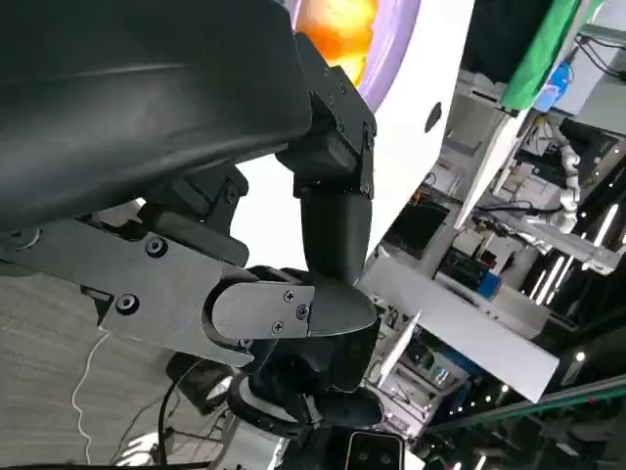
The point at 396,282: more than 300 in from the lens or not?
no

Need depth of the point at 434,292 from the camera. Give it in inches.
about 134.5 in

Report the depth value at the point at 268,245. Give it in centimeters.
about 41.6 cm

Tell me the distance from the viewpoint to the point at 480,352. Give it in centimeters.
about 313.9 cm

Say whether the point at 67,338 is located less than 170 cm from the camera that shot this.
yes

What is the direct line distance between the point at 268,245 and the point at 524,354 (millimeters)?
about 3238 mm

